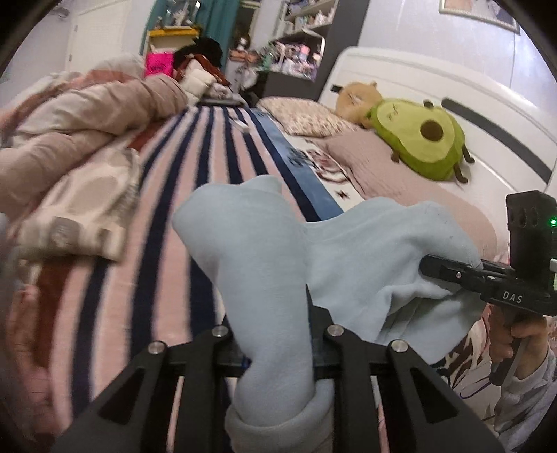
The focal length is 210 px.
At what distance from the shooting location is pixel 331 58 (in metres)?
1.082

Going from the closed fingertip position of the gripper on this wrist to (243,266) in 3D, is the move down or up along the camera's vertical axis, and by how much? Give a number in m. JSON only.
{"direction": "up", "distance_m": 0.022}

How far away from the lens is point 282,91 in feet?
3.945

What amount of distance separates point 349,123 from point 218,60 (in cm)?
152.1

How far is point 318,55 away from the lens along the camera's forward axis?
57.73 inches

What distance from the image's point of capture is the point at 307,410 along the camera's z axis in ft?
0.199

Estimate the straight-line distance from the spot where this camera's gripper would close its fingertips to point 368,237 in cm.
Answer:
11.3

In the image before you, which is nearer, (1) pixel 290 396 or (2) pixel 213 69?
(1) pixel 290 396

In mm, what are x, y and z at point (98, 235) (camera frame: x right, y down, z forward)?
(-222, 1, 197)

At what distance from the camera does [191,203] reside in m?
0.105

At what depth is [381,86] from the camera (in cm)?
81.2

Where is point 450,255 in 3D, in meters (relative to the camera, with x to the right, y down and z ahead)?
(0.166, 0.020, 0.153)

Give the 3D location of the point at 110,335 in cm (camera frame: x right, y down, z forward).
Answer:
(-17.1, 10.3, 15.1)

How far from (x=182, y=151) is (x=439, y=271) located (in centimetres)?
60.7

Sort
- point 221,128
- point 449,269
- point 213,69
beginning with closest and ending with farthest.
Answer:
point 449,269
point 221,128
point 213,69

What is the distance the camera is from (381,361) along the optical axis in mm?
64

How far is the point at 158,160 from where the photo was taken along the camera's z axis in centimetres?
45.1

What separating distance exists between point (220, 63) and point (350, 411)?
7.506ft

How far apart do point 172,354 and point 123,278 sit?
7.86 inches

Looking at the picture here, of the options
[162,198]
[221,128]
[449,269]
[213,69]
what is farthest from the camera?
[213,69]

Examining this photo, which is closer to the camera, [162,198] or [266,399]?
[266,399]

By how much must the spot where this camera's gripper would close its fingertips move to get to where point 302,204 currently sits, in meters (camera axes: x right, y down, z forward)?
(0.052, -0.095, 0.293)

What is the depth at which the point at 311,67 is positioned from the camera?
4.549ft

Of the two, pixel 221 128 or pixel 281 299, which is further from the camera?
pixel 221 128

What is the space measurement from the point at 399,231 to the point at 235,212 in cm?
15.9

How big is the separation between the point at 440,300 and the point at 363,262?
9.4 cm

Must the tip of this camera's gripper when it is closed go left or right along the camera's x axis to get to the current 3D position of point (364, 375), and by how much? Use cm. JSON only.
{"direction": "right", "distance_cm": 2.8}
